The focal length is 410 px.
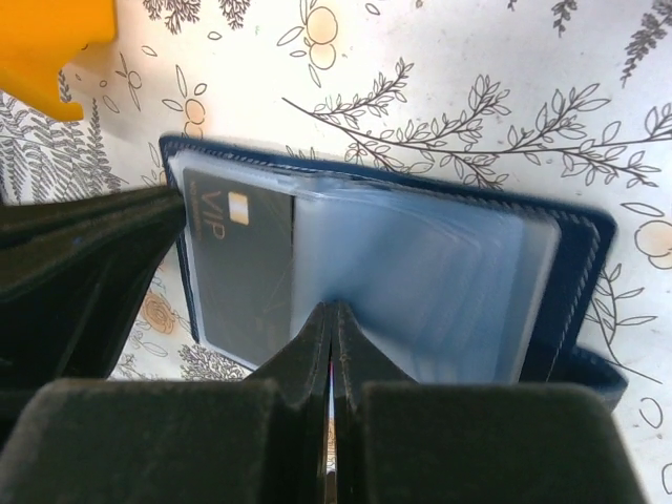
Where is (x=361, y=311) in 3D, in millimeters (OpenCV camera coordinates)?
(9, 19, 144)

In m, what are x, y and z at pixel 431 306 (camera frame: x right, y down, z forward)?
(0.030, 0.016, 0.132)

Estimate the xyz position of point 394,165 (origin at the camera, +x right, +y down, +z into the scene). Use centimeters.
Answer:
(1.7, -2.7, 12.5)

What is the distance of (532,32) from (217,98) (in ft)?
0.33

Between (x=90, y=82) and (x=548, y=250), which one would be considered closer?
(x=548, y=250)

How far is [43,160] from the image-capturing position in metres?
0.21

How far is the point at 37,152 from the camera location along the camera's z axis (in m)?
0.21

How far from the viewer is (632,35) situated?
87 mm

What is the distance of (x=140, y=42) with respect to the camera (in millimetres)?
151

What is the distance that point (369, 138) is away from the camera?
0.410 ft

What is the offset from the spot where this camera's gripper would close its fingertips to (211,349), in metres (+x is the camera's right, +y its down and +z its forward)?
(-0.061, 0.027, 0.056)

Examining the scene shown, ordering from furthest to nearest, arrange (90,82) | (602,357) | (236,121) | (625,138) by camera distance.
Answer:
(90,82) → (236,121) → (602,357) → (625,138)

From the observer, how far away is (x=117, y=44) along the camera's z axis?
0.515 feet

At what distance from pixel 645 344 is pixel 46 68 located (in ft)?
0.65

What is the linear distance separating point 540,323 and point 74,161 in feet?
0.71

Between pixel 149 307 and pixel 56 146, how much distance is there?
0.306 feet

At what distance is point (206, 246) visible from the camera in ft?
0.56

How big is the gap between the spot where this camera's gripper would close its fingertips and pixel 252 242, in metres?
0.04

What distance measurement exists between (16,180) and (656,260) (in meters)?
0.30

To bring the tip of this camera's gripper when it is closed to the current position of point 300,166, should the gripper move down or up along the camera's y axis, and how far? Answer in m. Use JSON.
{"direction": "up", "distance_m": 0.050}

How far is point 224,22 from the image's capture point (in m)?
0.13

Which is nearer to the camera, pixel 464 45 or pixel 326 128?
pixel 464 45

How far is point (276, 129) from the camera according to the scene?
0.456 feet

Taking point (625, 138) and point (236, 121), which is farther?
point (236, 121)

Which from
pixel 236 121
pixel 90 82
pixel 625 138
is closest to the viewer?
pixel 625 138

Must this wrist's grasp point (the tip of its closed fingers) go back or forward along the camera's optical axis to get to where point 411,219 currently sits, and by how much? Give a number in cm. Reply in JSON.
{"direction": "back", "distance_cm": 2.5}
